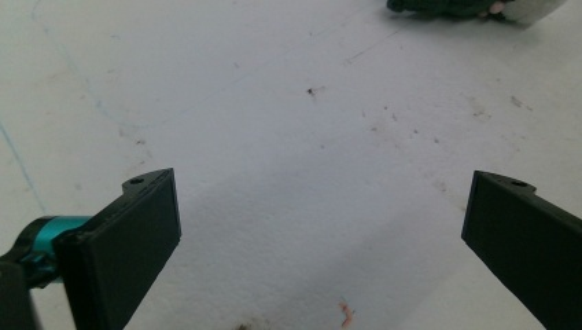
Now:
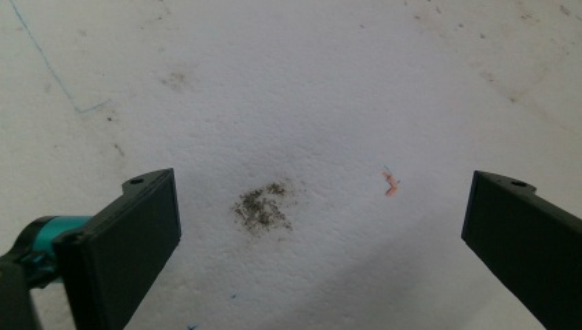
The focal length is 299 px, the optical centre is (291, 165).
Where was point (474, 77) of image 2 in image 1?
[426, 189]
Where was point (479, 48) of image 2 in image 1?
[432, 155]
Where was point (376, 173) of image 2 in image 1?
[331, 306]
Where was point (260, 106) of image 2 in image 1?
[227, 246]
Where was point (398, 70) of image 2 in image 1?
[354, 191]
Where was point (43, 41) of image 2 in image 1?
[42, 200]
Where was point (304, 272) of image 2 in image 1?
out of view
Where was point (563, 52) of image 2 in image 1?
[513, 150]
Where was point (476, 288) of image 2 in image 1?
out of view
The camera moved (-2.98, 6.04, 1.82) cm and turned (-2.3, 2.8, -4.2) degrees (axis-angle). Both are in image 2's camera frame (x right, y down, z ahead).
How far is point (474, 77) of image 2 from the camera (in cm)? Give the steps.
In image 1: (426, 189)
Lens distortion: small
Without the rotation = (426, 189) rotated by (2.3, -2.8, 4.2) degrees = (407, 186)
Shift in y = 186 − 77 = 109 px
Pixels from centre = 186 − 165 = 21 px
Depth = (focal length × move down − pixels from centre × move ahead) ÷ shift = (299 × 6.04 − 21 × 1.82) ÷ 109 = (1805.96 − 38.22) ÷ 109 = 1767.74 ÷ 109 = 16.2 cm
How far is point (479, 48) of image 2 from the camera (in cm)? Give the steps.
In image 1: (432, 155)
Lens distortion: small
Without the rotation = (432, 155) rotated by (2.3, -2.8, 4.2) degrees = (416, 153)
Shift in y = 153 − 48 = 105 px
Pixels from centre = 153 − 165 = -12 px
Depth = (focal length × move down − pixels from centre × move ahead) ÷ shift = (299 × 6.04 − (-12) × 1.82) ÷ 105 = (1805.96 − (-21.84)) ÷ 105 = 1827.8 ÷ 105 = 17.4 cm
